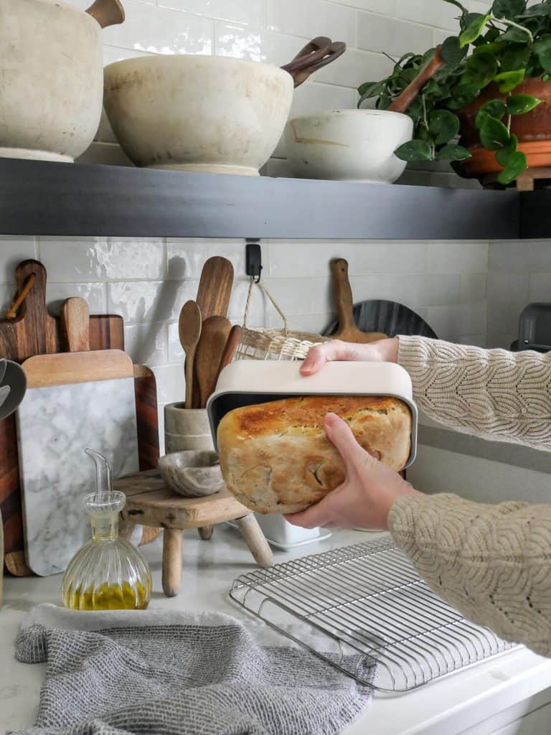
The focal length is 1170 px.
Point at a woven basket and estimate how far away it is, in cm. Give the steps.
Location: (273, 338)
Opposite edges: (242, 328), (326, 341)
Apparent size = √((326 − 242)² + (341 − 328)²) = 85 px
Physical size ≈ 13.6 cm
Depth = focal length × physical size / apparent size = 1170 × 13.6 / 85 = 187.2 cm
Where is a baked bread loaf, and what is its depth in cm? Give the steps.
Location: (303, 447)
Opposite edges: (222, 469), (410, 420)
Apparent size = √((410 − 222)² + (469 − 420)²) = 194 px
Physical size ≈ 21.3 cm
Depth = focal length × physical size / apparent size = 1170 × 21.3 / 194 = 128.5 cm
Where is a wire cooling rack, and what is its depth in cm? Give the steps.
Location: (366, 615)
Opposite edges: (239, 578), (510, 648)
Apparent size = √((510 − 239)² + (648 − 578)²) = 280 px
Physical size ≈ 38.5 cm
Depth = focal length × physical size / apparent size = 1170 × 38.5 / 280 = 160.9 cm
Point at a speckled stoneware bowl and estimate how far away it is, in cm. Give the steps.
Location: (191, 472)
Opposite edges: (158, 465), (222, 479)
Apparent size = √((222 − 158)² + (479 − 465)²) = 66 px
Physical size ≈ 9.5 cm
Depth = focal length × physical size / apparent size = 1170 × 9.5 / 66 = 168.4 cm
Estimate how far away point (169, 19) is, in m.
1.862
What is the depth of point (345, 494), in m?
1.276
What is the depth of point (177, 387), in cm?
197.7
